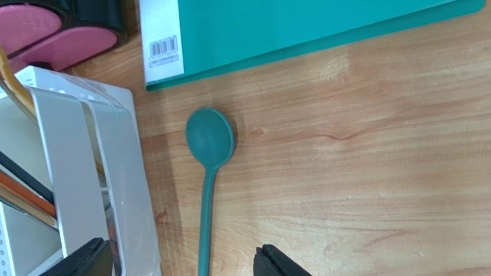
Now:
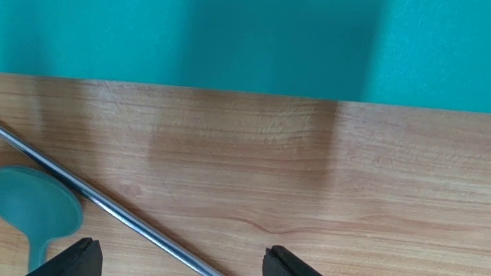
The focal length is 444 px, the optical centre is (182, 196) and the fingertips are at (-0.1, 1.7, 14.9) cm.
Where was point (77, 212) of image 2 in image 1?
[226, 145]
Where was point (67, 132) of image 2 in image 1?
[224, 107]
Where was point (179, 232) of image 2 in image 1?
[286, 155]
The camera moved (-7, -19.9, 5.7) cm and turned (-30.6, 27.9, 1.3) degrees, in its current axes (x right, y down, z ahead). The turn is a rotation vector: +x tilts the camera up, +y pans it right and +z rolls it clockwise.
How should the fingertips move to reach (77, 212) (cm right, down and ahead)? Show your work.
In image 1: (226, 145)
Lens distortion: small
Corrected for the turn = (226, 145) rotated by (30.6, -27.9, -1.3) degrees = (-30, -164)
Parallax in y = -164 - 212 = -376 px
Pixels from centre = -164 - 196 = -360 px
Depth = (focal length * move down - pixels from centre * move ahead) / parallax = (444 * (-19.9) - (-360) * 5.7) / (-376) = (-8835.6 - (-2052)) / (-376) = -6783.6 / (-376) = 18.0 cm
Right of the camera = (x - centre x) * depth / focal length = (77 - 182) * 18.0 / 444 = -4.3 cm
Down from the camera = (y - centre y) * depth / focal length = (212 - 196) * 18.0 / 444 = 0.6 cm
Offset = (right, down, depth) - fingertips = (-4.3, 0.6, 18.0) - (-0.1, 1.7, 14.9) = (-4.2, -1.1, 3.1) cm
Between the fingers? no
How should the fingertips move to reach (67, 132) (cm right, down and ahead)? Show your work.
In image 1: (224, 107)
Lens distortion: small
Corrected for the turn = (224, 107) rotated by (30.6, -27.9, -1.3) degrees = (-40, -234)
Parallax in y = -234 - 132 = -366 px
Pixels from centre = -234 - 196 = -430 px
Depth = (focal length * move down - pixels from centre * move ahead) / parallax = (444 * (-19.9) - (-430) * 5.7) / (-366) = (-8835.6 - (-2451)) / (-366) = -6384.6 / (-366) = 17.4 cm
Right of the camera = (x - centre x) * depth / focal length = (67 - 182) * 17.4 / 444 = -4.5 cm
Down from the camera = (y - centre y) * depth / focal length = (132 - 196) * 17.4 / 444 = -2.5 cm
Offset = (right, down, depth) - fingertips = (-4.5, -2.5, 17.4) - (-0.1, 1.7, 14.9) = (-4.4, -4.2, 2.5) cm
Between the fingers? no
